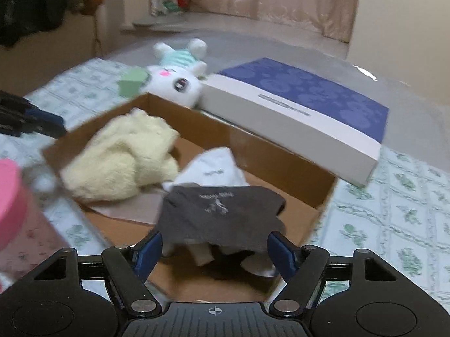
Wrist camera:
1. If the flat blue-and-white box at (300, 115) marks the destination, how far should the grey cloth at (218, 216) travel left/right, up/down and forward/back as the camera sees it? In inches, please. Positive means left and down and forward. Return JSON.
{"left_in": -5.2, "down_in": -5.4, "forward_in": 5.4}
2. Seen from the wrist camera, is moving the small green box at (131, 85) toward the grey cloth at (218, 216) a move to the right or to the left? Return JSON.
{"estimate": "right"}
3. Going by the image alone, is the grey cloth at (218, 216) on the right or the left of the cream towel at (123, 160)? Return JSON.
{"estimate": "right"}
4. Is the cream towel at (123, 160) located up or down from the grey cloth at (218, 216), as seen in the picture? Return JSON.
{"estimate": "up"}
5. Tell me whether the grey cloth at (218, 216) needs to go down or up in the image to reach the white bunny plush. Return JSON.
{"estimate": "up"}
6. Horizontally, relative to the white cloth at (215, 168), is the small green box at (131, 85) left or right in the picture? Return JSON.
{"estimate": "left"}
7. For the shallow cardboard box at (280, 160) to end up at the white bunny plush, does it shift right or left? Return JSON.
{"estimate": "left"}
